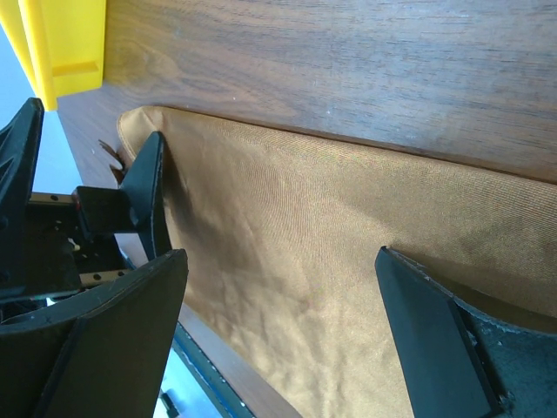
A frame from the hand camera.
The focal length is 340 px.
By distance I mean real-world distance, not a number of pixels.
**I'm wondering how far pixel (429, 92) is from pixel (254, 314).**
~22.9cm

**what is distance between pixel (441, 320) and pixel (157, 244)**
~25.8cm

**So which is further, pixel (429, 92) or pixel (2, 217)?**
Pixel (2, 217)

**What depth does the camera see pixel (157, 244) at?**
~29.8cm

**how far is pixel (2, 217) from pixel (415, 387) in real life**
~24.5cm

